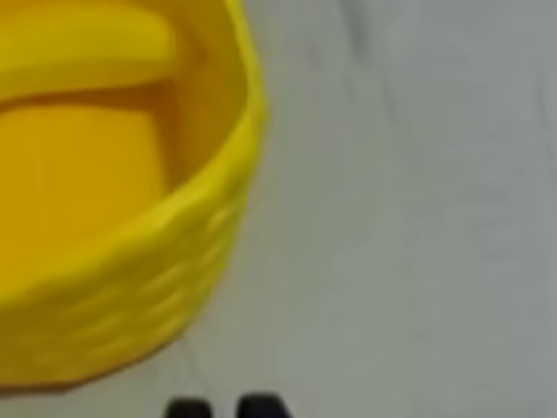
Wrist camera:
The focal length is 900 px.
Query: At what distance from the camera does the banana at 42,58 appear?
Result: Maybe 41.7 cm.
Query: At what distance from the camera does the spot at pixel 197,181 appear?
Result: Maybe 26.2 cm.
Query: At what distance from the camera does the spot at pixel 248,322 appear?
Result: Maybe 36.9 cm.
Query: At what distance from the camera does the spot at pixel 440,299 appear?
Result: Maybe 36.6 cm.
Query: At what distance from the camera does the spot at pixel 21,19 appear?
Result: Maybe 43.9 cm.
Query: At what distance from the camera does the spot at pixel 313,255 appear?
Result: Maybe 38.2 cm.
